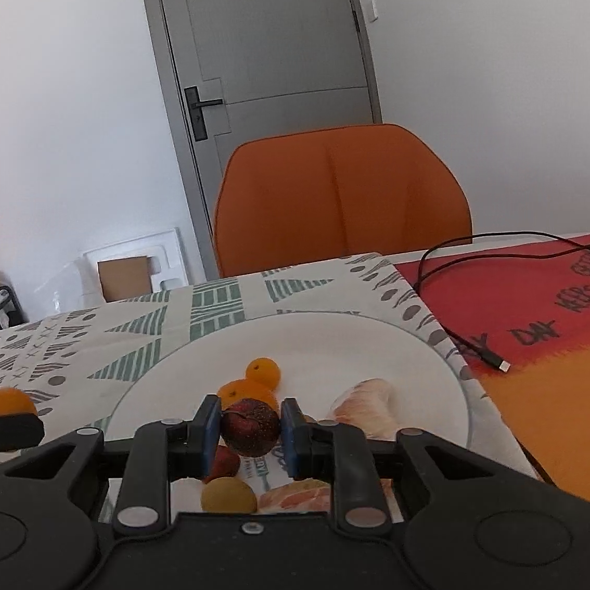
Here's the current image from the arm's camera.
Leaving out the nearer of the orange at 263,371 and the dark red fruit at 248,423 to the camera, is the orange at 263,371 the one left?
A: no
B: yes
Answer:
B
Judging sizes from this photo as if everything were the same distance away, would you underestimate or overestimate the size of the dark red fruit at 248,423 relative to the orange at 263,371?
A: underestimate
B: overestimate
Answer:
B
